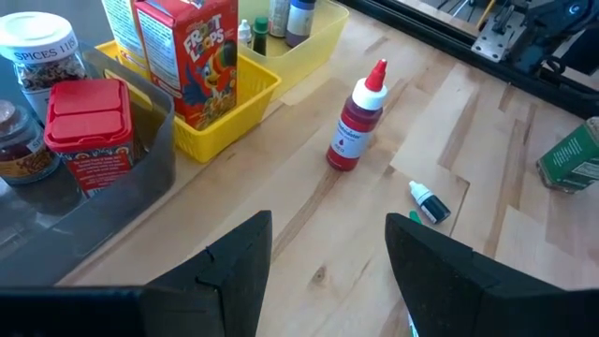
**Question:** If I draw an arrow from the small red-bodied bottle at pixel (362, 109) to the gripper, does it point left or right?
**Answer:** left

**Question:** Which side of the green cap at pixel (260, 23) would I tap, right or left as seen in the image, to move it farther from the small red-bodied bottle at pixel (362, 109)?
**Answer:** right

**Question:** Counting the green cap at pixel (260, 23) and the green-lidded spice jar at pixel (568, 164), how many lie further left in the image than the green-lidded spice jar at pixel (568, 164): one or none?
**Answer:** one

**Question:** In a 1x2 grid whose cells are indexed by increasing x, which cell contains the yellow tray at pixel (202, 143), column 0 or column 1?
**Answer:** column 0

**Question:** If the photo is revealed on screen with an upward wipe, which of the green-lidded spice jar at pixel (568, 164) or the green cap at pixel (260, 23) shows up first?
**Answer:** the green-lidded spice jar

